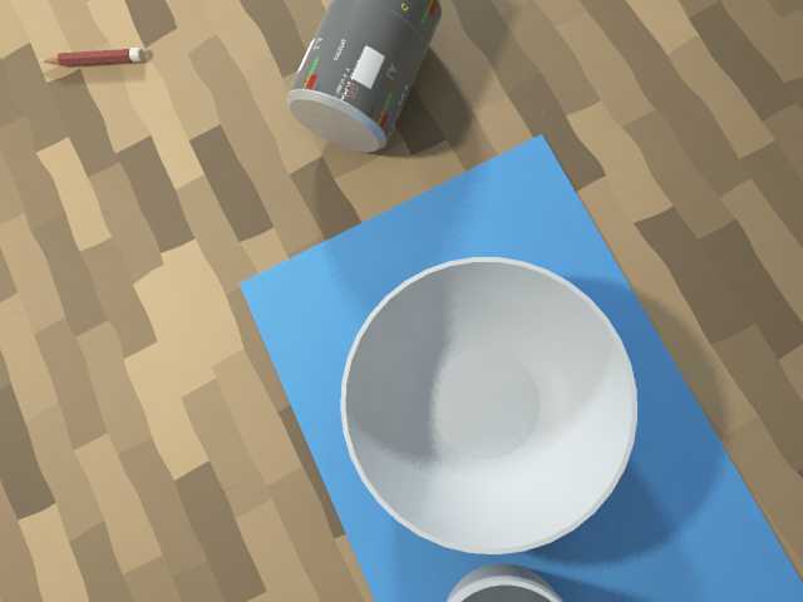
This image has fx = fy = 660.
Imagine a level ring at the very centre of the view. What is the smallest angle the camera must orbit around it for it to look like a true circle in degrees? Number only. 13
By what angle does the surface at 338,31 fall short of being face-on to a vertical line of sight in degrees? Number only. 16
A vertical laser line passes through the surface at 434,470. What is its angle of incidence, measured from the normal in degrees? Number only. 39
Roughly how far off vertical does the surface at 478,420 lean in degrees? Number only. 90
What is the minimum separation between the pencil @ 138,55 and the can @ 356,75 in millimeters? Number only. 146
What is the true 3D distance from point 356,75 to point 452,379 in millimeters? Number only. 206
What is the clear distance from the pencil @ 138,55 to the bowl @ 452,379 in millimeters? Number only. 291
